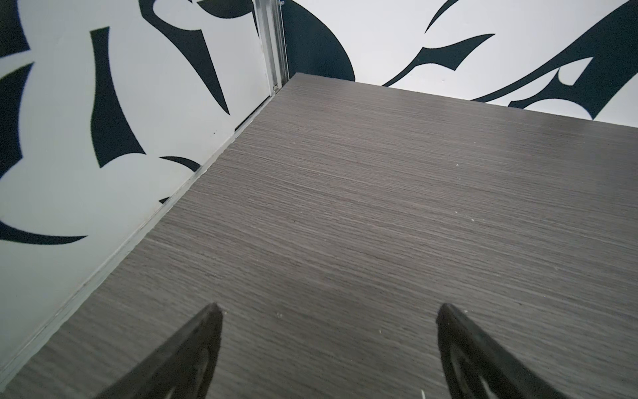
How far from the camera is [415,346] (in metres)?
0.15

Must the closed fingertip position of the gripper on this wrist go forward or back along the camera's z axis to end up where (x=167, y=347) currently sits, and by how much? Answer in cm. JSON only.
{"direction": "back", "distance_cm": 2.6}

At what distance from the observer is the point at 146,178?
0.26 meters

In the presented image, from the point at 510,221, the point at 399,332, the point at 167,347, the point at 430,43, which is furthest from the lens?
the point at 430,43

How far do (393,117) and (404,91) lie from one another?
79 millimetres

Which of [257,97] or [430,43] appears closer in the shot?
[430,43]

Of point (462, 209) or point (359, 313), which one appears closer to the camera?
point (359, 313)

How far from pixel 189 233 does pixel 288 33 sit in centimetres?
37.9

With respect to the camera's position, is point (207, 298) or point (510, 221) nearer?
point (207, 298)

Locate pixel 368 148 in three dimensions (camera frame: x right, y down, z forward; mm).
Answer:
(53, -51, 288)

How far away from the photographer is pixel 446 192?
239mm

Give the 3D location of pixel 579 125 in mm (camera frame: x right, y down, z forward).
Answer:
(363, -88, 320)

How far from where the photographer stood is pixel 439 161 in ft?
0.89

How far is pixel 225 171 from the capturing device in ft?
0.84

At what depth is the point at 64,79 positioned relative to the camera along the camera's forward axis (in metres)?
0.18

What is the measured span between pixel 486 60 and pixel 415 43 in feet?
0.37

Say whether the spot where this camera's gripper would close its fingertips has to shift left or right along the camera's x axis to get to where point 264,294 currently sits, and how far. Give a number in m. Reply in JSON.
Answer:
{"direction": "left", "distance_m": 0.047}

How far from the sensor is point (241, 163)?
268mm

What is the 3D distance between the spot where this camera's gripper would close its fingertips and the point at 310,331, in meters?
0.07

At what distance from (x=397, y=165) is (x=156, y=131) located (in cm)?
29.0

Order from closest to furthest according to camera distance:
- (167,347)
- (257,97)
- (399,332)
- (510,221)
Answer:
(167,347), (399,332), (510,221), (257,97)

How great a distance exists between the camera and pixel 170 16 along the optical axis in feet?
0.83

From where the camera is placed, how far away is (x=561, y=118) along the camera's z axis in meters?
0.33

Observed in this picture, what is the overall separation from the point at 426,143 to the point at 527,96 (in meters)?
0.22

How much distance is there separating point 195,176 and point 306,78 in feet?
0.81

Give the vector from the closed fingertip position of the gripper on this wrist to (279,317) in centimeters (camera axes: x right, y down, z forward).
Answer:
(-3.4, 3.5, 6.7)

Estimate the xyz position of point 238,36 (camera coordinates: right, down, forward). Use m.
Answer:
(-0.142, -0.229, 0.354)
